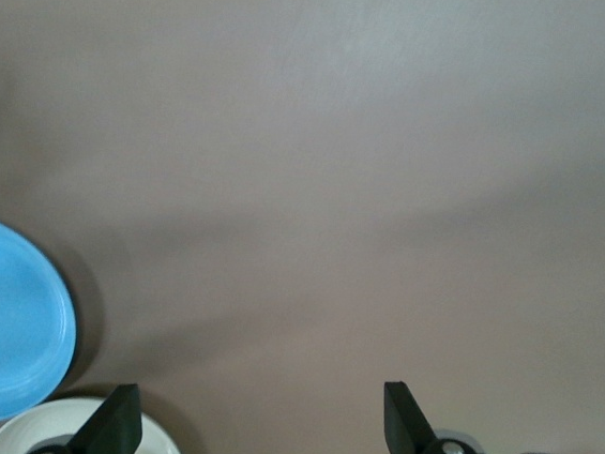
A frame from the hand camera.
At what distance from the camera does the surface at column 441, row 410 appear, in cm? 42.0
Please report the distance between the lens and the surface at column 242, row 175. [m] 0.349
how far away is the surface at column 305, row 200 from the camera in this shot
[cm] 35.8
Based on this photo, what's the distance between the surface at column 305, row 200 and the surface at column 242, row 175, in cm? 5.8
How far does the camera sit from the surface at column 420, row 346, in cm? 40.1
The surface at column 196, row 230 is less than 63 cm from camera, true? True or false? true
